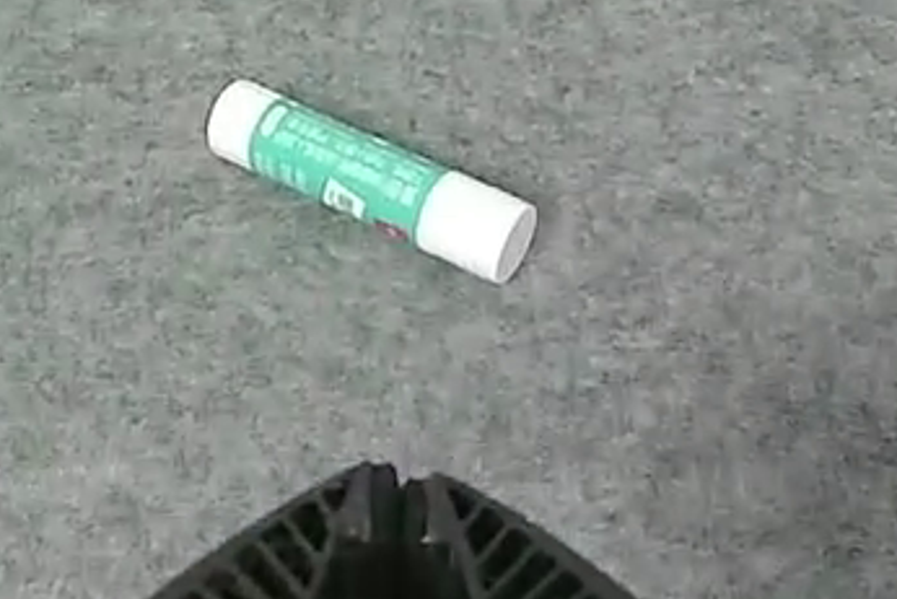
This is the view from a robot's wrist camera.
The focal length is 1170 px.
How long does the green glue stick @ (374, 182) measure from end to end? 88 millimetres
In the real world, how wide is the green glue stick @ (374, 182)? 20 millimetres
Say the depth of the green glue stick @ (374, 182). 279 millimetres
